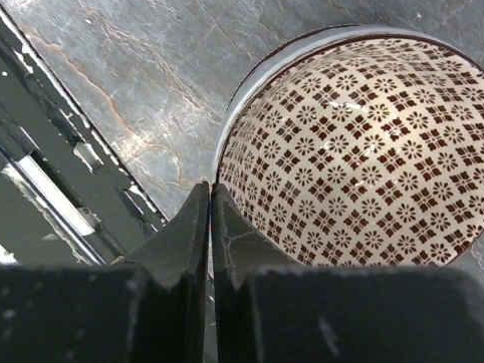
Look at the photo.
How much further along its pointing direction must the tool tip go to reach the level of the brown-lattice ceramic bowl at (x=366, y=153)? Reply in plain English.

The fingertips would come level with the brown-lattice ceramic bowl at (x=366, y=153) after a forward move of 1.6 in.

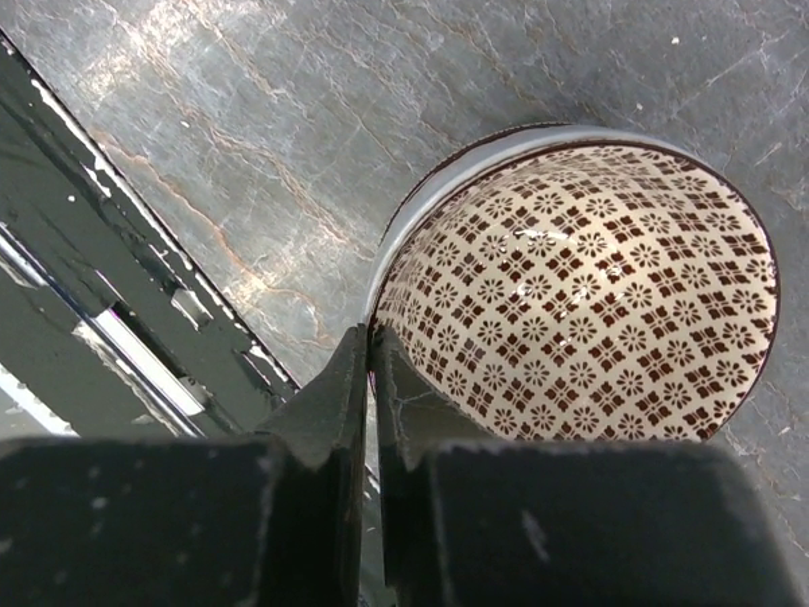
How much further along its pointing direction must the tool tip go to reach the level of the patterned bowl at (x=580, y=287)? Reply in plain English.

The fingertips would come level with the patterned bowl at (x=580, y=287) after a forward move of 1.6 in.

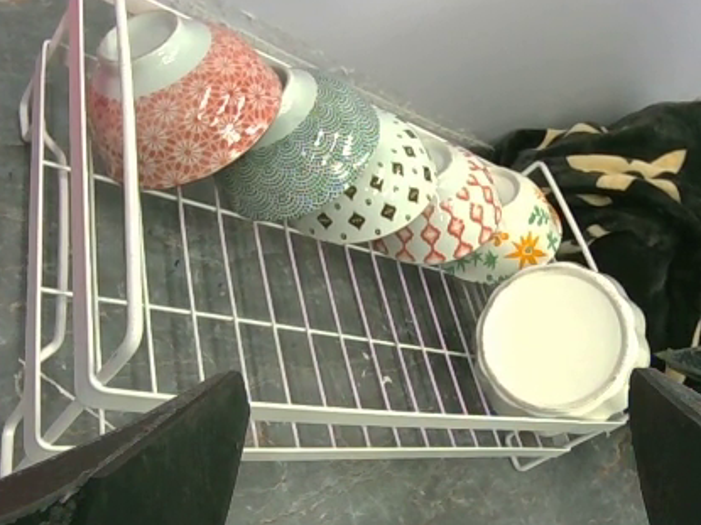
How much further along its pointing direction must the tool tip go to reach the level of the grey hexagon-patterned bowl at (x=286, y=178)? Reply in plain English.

The fingertips would come level with the grey hexagon-patterned bowl at (x=286, y=178) after a forward move of 9.1 in.

